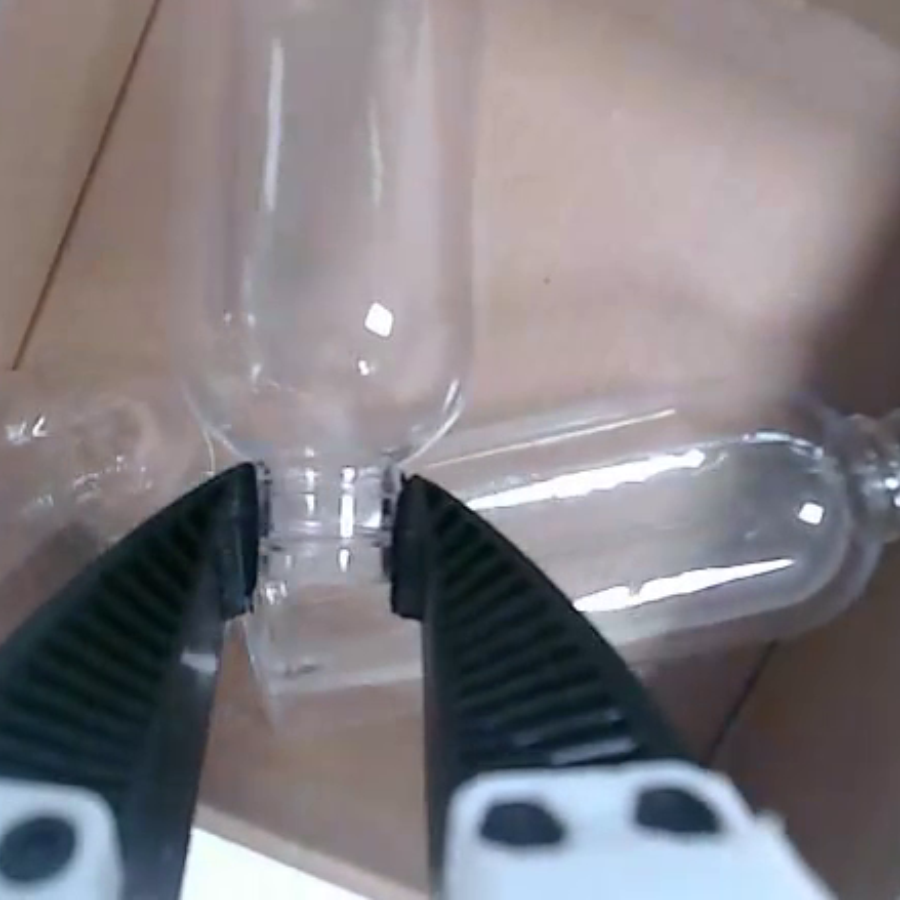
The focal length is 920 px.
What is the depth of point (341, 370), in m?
0.159
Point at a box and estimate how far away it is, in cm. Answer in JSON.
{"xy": [732, 126], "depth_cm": 16.6}
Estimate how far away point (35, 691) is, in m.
0.090
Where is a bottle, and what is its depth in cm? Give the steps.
Pixel: (333, 29)
Edge pixels: (182, 300), (471, 305)
Size in the image = √((471 − 182)² + (305 − 300)²) = 289 px
Actual size ≈ 5.2 cm
Distance from the camera = focal length × actual size ÷ size in the image = 920 × 5.2 ÷ 289 = 16.6 cm
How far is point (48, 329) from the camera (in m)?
0.170
